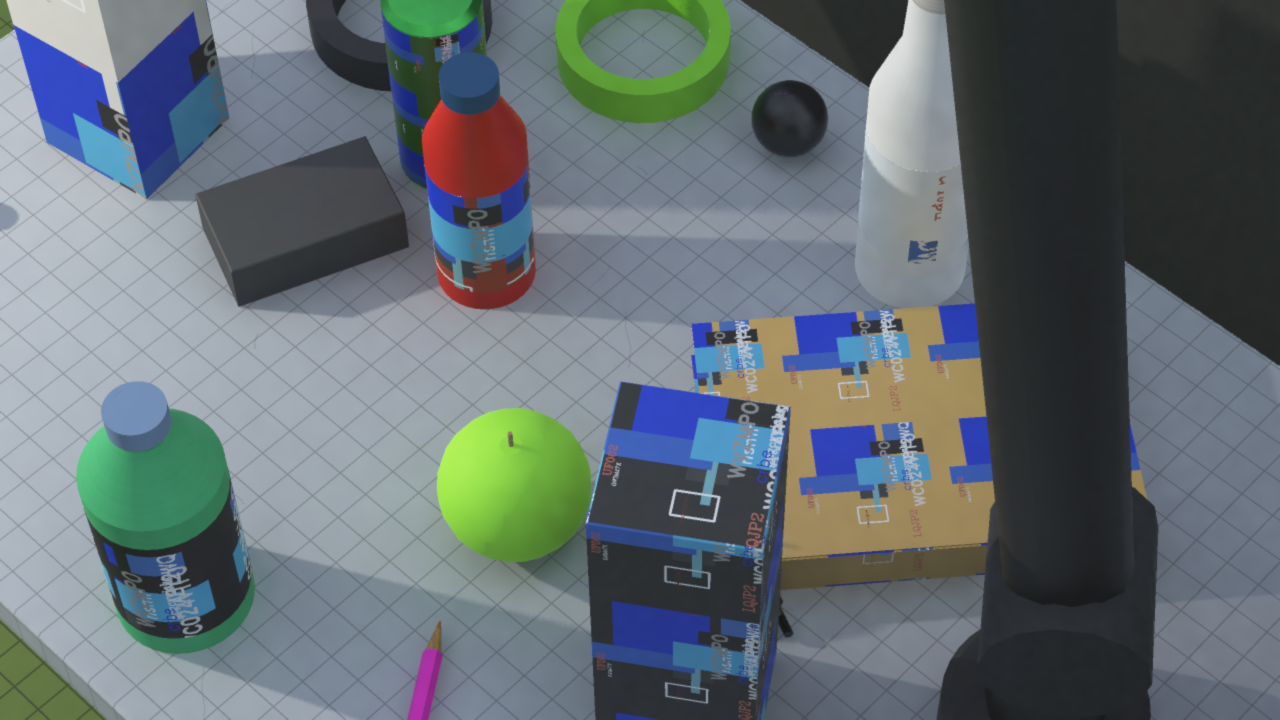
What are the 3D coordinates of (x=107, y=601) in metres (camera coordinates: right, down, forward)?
(-0.266, 0.121, 1.389)

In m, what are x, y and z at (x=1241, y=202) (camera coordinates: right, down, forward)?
(0.378, -0.099, 1.747)

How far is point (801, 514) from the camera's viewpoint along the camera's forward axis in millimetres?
1381

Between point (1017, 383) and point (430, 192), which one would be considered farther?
point (430, 192)

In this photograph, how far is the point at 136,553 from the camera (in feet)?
4.253

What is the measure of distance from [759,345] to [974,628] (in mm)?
187

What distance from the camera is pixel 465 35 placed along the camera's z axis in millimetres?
1444

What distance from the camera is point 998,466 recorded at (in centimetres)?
113.3

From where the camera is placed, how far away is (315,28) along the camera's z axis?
1.583 meters

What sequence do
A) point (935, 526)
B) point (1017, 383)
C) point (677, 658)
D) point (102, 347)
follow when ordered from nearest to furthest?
point (1017, 383)
point (677, 658)
point (935, 526)
point (102, 347)

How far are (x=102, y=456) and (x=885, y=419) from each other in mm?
396

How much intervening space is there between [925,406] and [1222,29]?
384mm

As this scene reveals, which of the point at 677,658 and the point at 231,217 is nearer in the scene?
the point at 677,658

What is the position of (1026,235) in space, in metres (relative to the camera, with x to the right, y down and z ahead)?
(0.138, -0.044, 0.992)

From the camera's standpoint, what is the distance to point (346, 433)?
144.7cm

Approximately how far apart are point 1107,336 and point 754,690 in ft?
0.930

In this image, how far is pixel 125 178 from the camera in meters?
1.537

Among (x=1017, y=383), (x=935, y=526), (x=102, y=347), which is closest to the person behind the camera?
(x=1017, y=383)

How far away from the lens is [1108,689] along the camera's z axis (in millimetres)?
1215

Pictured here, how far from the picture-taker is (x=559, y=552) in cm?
140.3

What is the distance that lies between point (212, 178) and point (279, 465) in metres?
0.200

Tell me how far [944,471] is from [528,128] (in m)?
0.334
